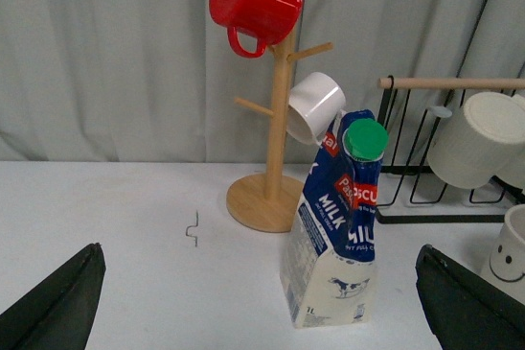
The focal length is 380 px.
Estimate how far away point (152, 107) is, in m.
0.567
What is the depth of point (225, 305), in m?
0.397
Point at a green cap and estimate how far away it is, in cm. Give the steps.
Pixel: (366, 139)
Endpoints: (346, 130), (384, 149)
Size in the image = √((384 − 346)² + (149 − 130)²) = 42 px
Real size ≈ 3.0 cm
Distance = focal length × real size / size in the image = 380 × 3.0 / 42 = 27.1 cm
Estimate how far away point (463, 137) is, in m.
0.430
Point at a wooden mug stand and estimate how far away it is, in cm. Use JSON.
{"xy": [262, 199], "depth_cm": 53.1}
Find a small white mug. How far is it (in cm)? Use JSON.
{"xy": [502, 270], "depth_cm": 38.1}
